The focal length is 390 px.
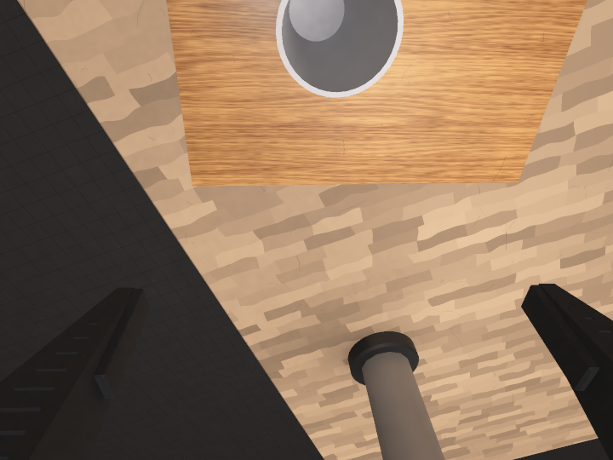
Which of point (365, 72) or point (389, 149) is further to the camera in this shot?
point (389, 149)

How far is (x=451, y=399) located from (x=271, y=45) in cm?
56.2

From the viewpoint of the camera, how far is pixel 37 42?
2.677 feet

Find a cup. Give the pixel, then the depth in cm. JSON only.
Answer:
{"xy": [338, 43], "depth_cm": 27.9}

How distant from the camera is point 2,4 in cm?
77.4

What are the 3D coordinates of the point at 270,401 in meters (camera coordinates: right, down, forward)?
(-0.148, 0.701, 1.614)

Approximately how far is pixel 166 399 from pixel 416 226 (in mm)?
1464

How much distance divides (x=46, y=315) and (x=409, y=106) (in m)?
1.329

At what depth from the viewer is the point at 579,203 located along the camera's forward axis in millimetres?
414

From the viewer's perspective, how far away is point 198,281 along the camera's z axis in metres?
1.219

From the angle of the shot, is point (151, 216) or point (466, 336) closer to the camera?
point (466, 336)

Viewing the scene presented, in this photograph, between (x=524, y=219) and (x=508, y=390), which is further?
(x=508, y=390)

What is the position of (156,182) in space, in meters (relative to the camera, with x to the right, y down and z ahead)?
(-0.135, -0.042, 0.354)

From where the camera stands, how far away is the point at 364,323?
487 mm

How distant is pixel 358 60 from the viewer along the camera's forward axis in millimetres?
243

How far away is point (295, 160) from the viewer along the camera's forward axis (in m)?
0.354

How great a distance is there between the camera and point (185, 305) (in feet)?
4.165

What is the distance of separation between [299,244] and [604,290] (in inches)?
15.57
